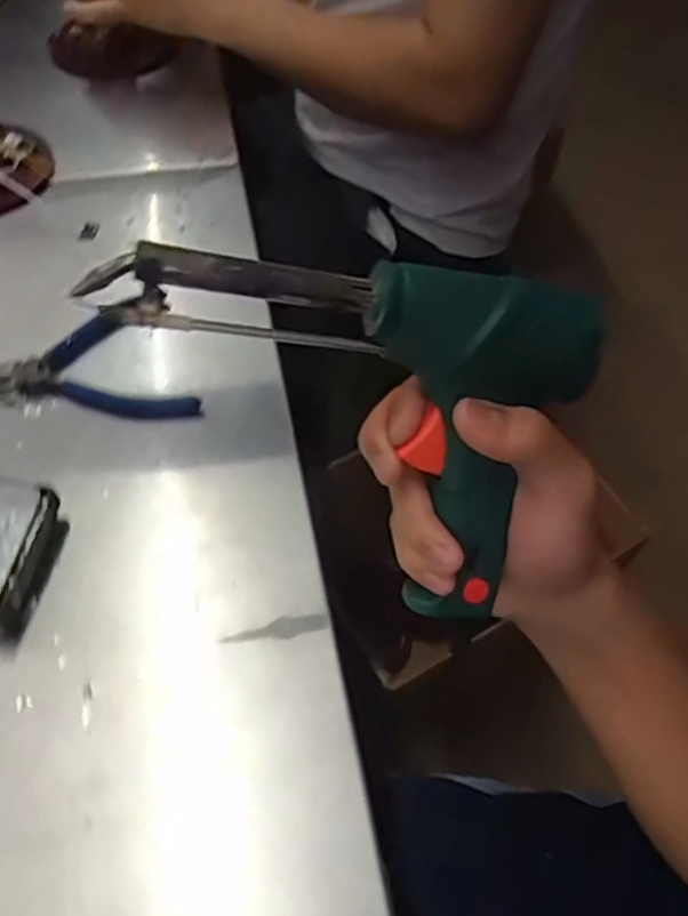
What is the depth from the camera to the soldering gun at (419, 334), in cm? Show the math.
Edge pixels: (72, 297), (588, 297)
Real span across the view ≈ 20.4 cm
Span in pixels = 588 - 72 = 516 px
Focal length ≈ 680 px
Depth = focal length · real span / span in pixels = 680 · 20.4 / 516 = 26.9 cm
